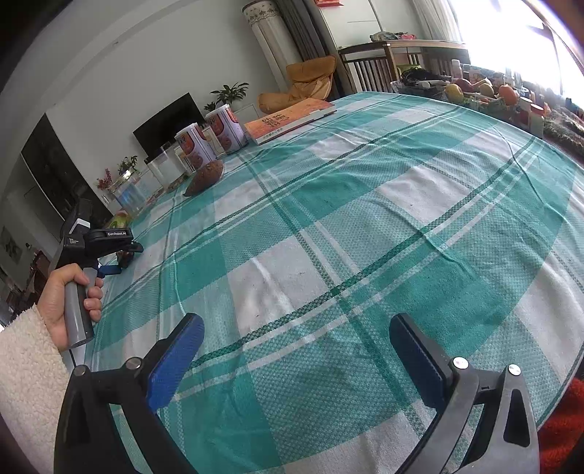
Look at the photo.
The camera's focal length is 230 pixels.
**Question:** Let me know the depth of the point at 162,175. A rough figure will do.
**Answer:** 48 centimeters.

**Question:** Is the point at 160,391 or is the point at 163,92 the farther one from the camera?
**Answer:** The point at 163,92.

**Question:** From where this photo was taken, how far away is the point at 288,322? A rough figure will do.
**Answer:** 16 centimeters.

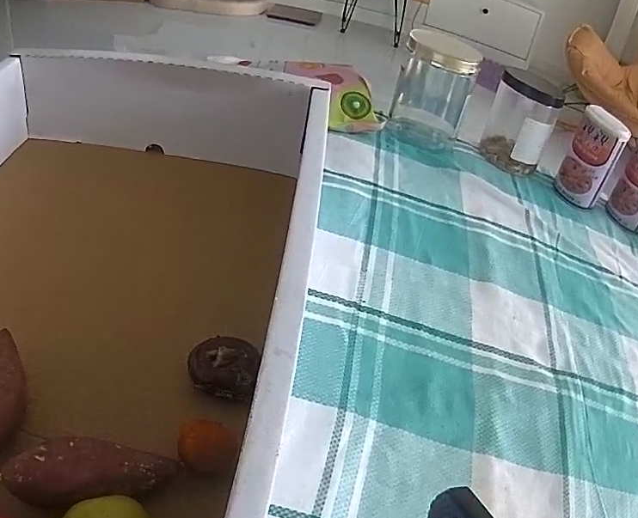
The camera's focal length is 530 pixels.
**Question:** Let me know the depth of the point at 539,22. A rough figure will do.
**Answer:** 251 centimeters.

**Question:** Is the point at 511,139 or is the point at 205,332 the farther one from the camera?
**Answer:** The point at 511,139.

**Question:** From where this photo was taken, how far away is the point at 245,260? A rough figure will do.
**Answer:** 41 centimeters.

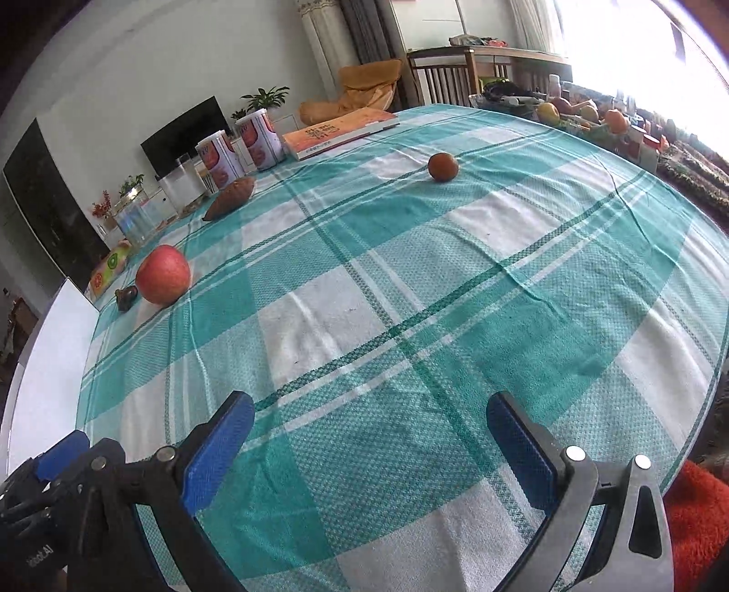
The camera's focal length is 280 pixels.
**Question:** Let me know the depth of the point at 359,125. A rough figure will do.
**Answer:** 43 centimeters.

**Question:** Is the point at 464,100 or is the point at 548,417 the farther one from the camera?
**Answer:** The point at 464,100.

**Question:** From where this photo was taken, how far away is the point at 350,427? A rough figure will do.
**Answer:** 13 centimeters.

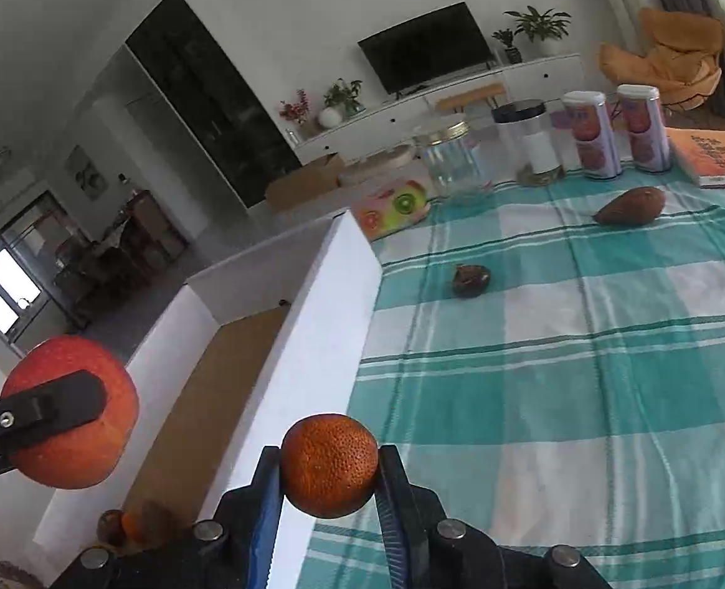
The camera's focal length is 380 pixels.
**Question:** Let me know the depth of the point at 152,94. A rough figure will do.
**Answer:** 364 centimeters.

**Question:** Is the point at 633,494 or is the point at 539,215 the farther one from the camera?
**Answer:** The point at 539,215.

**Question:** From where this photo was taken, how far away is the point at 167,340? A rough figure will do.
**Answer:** 52 centimeters.

